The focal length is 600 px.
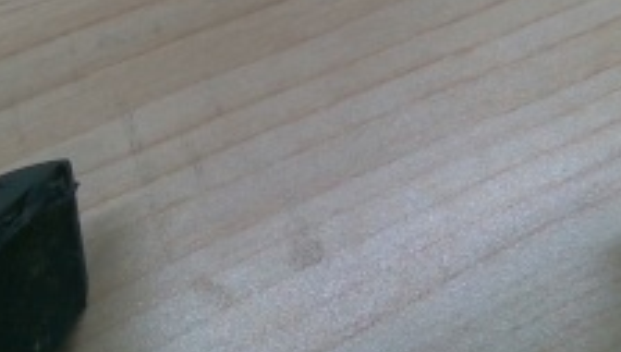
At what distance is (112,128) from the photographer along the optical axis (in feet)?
0.36

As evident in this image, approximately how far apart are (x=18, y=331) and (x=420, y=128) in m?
0.07

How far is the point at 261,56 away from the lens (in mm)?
114

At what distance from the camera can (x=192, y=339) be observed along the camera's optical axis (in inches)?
3.68

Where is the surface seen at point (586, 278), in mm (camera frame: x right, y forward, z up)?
(44, 96, -16)

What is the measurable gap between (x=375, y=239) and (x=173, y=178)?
36 millimetres

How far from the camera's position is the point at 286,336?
3.69 inches

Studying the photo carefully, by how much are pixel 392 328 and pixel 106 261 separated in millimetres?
47

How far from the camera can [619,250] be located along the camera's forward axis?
0.10 meters

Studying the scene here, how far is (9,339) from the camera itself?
0.07 meters

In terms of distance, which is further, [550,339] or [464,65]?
[464,65]

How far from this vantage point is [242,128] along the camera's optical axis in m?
0.11

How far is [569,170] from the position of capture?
0.10 meters

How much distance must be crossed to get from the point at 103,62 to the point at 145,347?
0.05 m

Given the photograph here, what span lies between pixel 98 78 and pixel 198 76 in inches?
0.74

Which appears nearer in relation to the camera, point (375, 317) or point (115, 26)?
point (375, 317)

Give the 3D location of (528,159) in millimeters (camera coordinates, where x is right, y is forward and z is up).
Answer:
(38, 105, 3)

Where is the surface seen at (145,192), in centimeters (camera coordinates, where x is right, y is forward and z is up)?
(-2.8, 10.3, -0.3)

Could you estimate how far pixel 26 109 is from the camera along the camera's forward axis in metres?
0.11
